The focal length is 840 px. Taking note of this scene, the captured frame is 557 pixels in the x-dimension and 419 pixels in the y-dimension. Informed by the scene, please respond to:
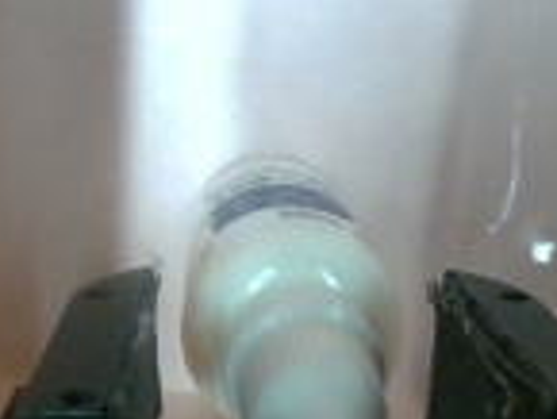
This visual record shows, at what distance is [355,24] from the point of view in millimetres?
153

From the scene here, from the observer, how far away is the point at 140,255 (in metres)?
0.162

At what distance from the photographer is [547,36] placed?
0.511 ft

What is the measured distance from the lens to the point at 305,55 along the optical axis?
0.154 m

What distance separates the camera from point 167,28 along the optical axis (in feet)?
0.494

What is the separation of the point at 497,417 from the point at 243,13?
90 millimetres

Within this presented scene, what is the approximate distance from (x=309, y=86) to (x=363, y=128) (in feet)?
0.042

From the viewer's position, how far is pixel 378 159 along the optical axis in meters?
0.160

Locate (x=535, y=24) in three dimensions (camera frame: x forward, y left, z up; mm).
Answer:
(155, -45, 32)

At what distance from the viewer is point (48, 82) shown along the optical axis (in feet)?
0.496

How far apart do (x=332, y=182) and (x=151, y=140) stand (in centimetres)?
3.5

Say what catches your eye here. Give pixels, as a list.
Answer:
- bottle (286, 305)

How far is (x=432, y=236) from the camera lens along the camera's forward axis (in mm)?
165

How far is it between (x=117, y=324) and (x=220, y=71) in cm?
7.2

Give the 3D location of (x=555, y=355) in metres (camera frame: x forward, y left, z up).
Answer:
(0.085, -0.028, -0.015)
